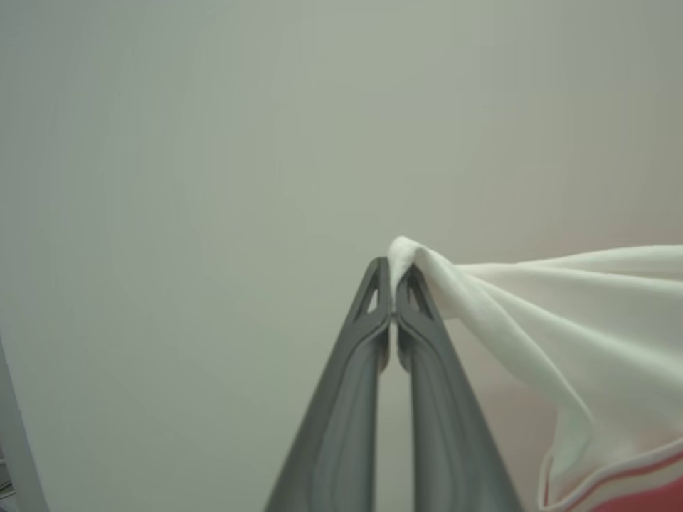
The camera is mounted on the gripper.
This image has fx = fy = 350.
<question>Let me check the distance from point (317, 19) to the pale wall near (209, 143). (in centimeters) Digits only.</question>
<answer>10.5</answer>
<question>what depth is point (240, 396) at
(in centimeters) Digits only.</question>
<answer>25.0</answer>
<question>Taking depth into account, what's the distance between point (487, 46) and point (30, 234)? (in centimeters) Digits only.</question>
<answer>33.7</answer>
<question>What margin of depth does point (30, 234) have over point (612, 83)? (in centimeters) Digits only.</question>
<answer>4.2</answer>
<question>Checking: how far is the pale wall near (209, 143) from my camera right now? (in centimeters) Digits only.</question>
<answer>23.1</answer>
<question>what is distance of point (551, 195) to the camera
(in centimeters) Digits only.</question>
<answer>22.6</answer>
